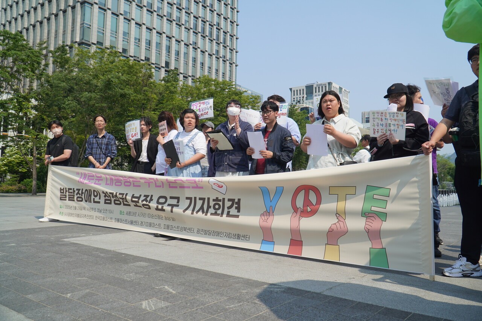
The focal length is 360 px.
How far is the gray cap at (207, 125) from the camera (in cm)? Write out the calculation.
Opposite edges: (200, 124), (214, 125)
Actual span ≈ 22.6 cm
Span in the image = sqrt((214 - 200)^2 + (125 - 124)^2) = 14 px
Depth = focal length * actual span / span in the image = 360 * 22.6 / 14 = 581.1 cm
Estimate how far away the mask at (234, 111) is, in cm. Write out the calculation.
Opposite edges: (227, 111), (240, 111)
Actual span ≈ 15.9 cm
Span in the image = 240 - 227 = 13 px
Depth = focal length * actual span / span in the image = 360 * 15.9 / 13 = 440.3 cm
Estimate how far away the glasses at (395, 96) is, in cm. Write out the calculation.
Opposite edges: (388, 98), (404, 94)
Actual span ≈ 15.0 cm
Span in the image = sqrt((404 - 388)^2 + (98 - 94)^2) = 16 px
Depth = focal length * actual span / span in the image = 360 * 15.0 / 16 = 337.5 cm
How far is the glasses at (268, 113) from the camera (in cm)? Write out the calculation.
Opposite edges: (260, 113), (274, 111)
Actual span ≈ 14.8 cm
Span in the image = sqrt((274 - 260)^2 + (113 - 111)^2) = 14 px
Depth = focal length * actual span / span in the image = 360 * 14.8 / 14 = 380.6 cm
